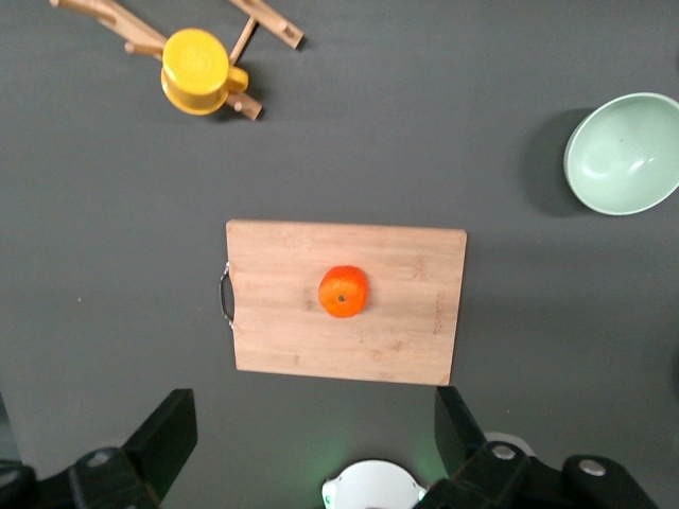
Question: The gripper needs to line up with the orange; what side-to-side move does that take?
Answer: 1.0 centimetres right

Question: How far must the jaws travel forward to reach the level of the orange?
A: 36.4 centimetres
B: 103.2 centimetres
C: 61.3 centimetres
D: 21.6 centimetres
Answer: A

